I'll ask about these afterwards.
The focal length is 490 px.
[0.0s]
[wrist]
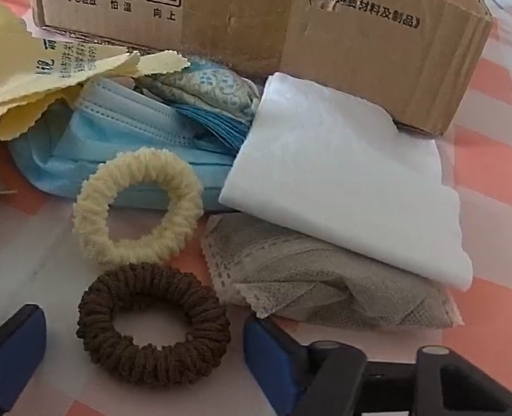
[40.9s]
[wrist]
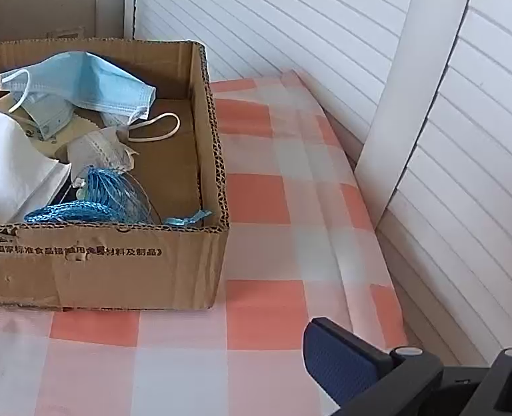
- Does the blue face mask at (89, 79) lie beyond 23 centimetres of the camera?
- Yes.
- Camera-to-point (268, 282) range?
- 34.4 centimetres from the camera.
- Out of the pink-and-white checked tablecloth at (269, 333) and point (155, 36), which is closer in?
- Looks like the pink-and-white checked tablecloth at (269, 333).
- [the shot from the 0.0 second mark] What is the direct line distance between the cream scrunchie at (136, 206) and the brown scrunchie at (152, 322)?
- Approximately 4.7 centimetres.
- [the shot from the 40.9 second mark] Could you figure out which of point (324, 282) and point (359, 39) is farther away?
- Point (359, 39) is further.
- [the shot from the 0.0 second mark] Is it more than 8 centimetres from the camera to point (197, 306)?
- Yes.
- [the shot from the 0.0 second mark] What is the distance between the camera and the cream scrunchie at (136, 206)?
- 18.4 centimetres or so.
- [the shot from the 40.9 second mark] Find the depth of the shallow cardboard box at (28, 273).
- About 26.3 centimetres from the camera.
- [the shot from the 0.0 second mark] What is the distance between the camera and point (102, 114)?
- That's 17.6 centimetres.
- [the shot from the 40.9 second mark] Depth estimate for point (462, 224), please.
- Approximately 37.9 centimetres.
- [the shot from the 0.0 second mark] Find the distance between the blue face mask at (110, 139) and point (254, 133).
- Roughly 5.6 centimetres.
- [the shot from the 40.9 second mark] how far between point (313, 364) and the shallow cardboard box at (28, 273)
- ~19.8 centimetres
